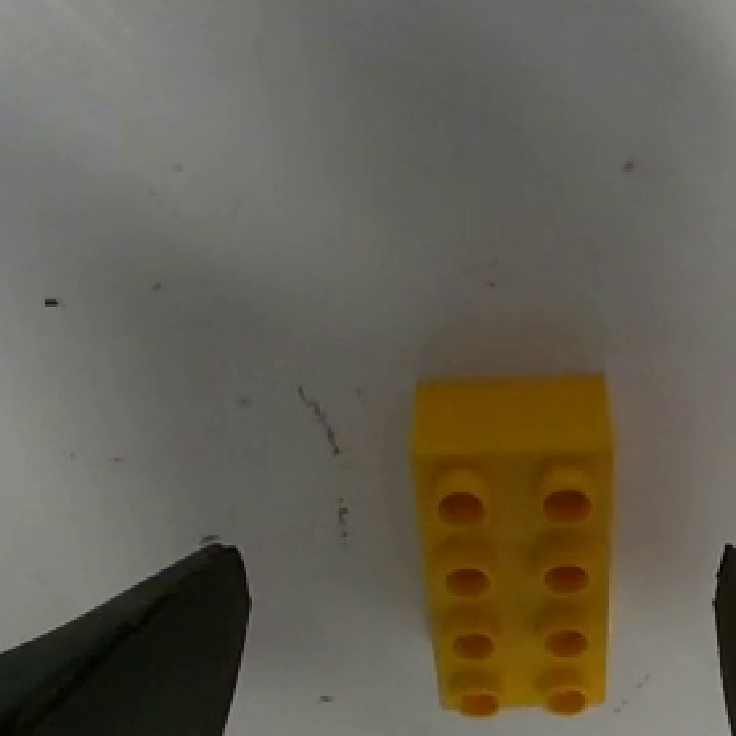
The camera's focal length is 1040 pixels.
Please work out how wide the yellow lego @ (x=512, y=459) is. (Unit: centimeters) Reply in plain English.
My estimate is 3.0cm.
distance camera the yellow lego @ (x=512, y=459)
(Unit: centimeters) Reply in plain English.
It's roughly 15.9cm from the lens.
